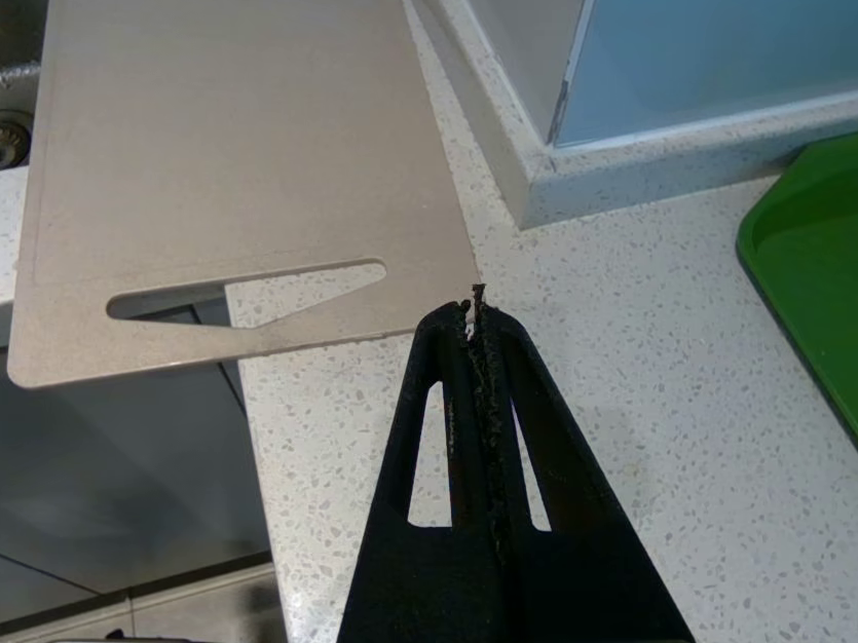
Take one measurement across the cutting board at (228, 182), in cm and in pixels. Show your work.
True span ~ 24.5 cm
Edge pixels: (29, 182), (451, 182)
Span in pixels = 451 - 29 = 422 px
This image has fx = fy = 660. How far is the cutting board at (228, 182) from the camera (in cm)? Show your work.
Distance = focal length * true span / span in pixels = 660 * 24.5 / 422 = 38.3 cm
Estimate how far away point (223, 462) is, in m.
0.657
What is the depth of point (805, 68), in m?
0.342
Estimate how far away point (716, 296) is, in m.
0.358
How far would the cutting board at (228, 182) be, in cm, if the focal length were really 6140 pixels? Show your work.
Distance = focal length * true span / span in pixels = 6140 * 24.5 / 422 = 356.5 cm
